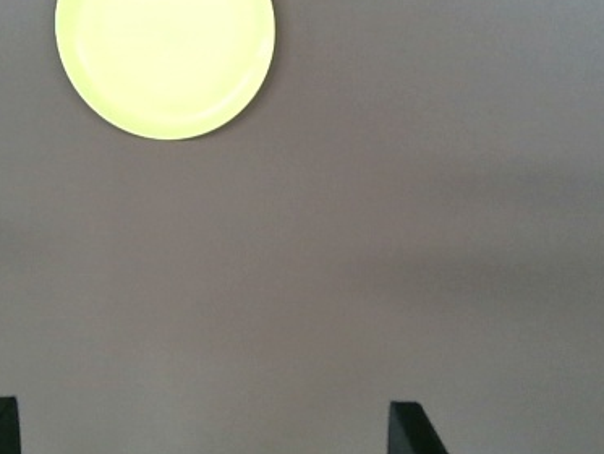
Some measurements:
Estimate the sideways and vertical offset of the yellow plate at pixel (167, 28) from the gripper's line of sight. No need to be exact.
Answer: Left 2 inches; up 6 inches
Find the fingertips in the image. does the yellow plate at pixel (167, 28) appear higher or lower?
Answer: Higher
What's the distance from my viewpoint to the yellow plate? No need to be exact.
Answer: ~21 inches
